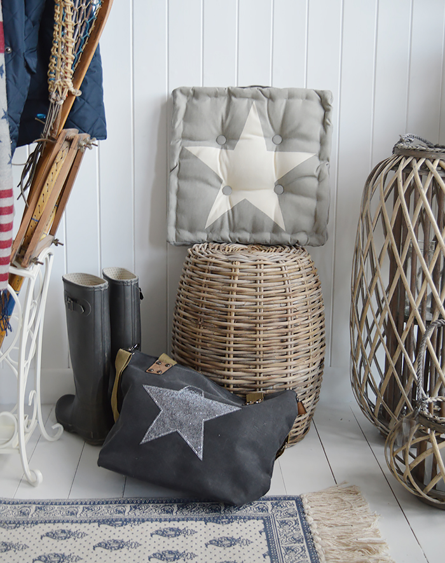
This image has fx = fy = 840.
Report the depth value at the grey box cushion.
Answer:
around 2.07 metres
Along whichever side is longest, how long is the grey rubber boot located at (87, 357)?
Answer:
around 0.40 metres
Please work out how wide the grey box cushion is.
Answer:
around 0.41 metres
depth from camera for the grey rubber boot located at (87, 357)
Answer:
around 1.96 metres
